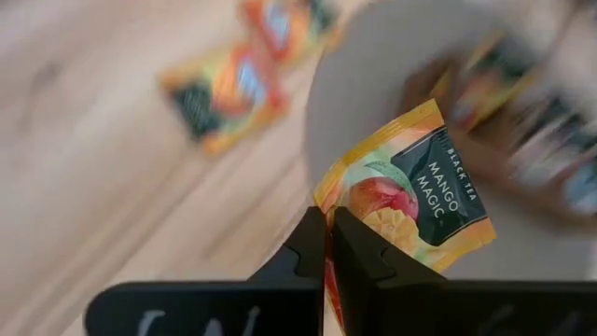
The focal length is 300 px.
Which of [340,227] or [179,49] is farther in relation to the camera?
[179,49]

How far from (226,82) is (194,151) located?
2.18 inches

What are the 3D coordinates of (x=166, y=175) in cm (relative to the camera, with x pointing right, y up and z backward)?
(-8.9, -0.3, -19.9)

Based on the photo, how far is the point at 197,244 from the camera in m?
0.199

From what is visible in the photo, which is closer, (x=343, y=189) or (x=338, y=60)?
(x=343, y=189)

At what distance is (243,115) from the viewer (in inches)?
8.69

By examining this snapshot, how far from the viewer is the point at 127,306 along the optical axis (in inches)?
1.33

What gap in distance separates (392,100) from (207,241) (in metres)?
0.196

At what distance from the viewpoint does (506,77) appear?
9.13 inches

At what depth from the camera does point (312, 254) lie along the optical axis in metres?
0.070

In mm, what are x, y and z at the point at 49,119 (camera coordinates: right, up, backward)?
(-152, 31, -181)

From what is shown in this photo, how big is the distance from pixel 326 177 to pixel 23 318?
0.185 meters

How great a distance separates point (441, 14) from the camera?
0.313 meters

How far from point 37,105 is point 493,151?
32.9 centimetres

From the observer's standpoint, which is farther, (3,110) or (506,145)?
(506,145)

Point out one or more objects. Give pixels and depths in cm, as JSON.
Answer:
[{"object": "sachet", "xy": [409, 195], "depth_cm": 11.5}]

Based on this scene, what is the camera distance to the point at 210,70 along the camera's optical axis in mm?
218

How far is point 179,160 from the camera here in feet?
0.666
